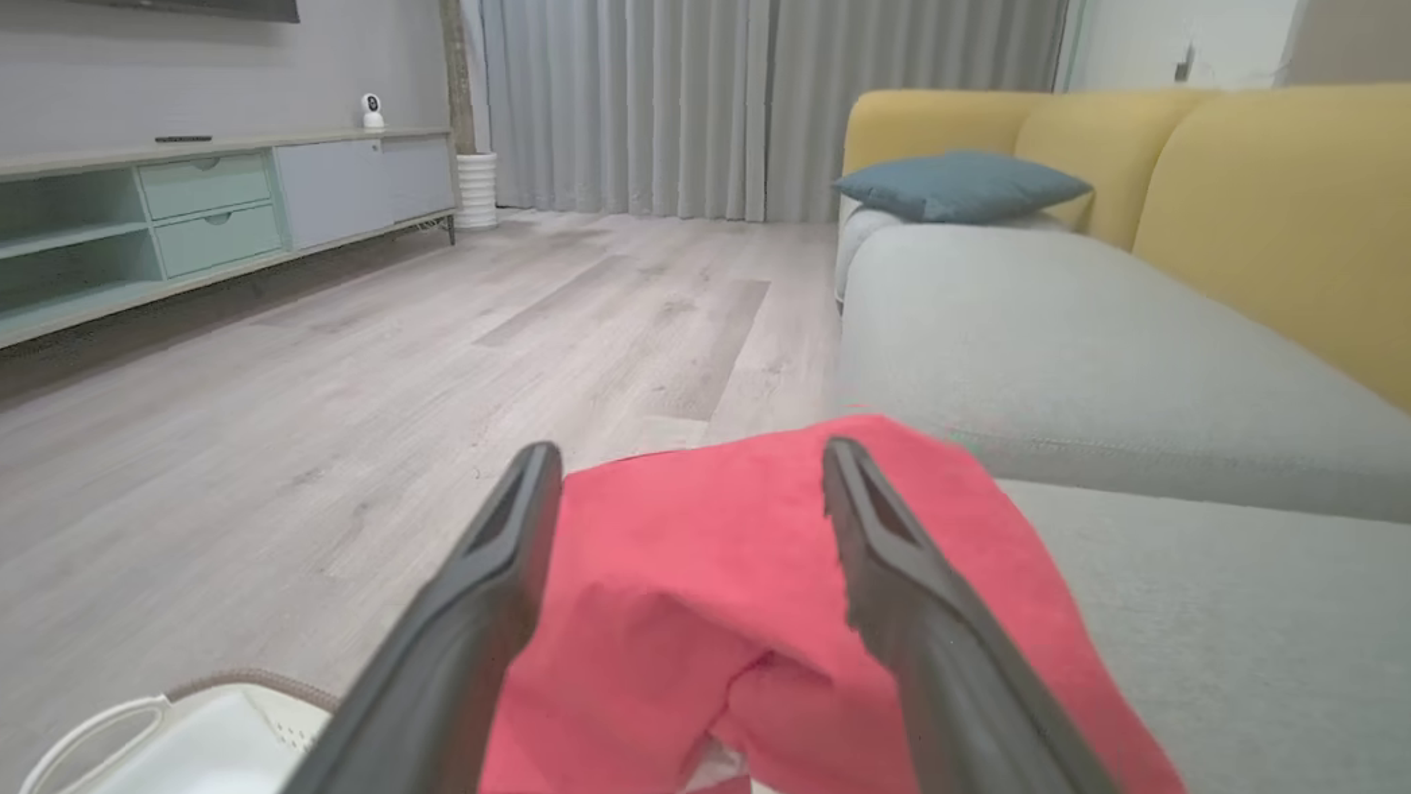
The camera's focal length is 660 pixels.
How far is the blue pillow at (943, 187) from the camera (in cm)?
165.5
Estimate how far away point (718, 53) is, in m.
3.437
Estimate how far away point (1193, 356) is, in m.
0.713
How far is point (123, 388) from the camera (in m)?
1.495
